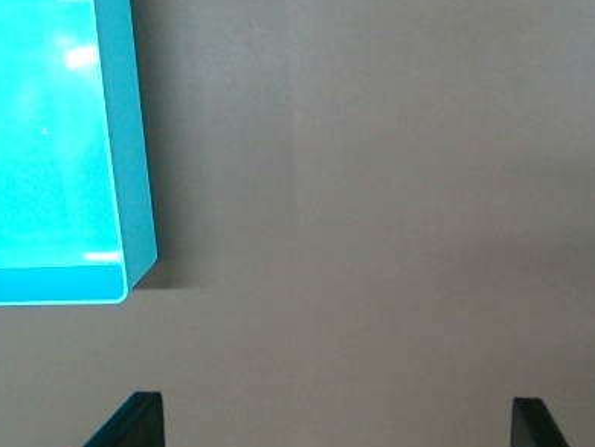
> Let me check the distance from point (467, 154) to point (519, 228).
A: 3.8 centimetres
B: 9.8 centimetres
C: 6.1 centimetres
B
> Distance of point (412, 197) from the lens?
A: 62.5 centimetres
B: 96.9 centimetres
A
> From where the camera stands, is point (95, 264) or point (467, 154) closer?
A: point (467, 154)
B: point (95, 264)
A
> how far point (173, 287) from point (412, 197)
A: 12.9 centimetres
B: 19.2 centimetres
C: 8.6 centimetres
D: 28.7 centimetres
D
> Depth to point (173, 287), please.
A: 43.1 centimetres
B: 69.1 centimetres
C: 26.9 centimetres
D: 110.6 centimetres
B
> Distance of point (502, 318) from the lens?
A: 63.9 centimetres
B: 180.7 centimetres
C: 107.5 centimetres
A
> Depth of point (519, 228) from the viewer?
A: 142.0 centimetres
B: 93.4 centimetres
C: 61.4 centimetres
C
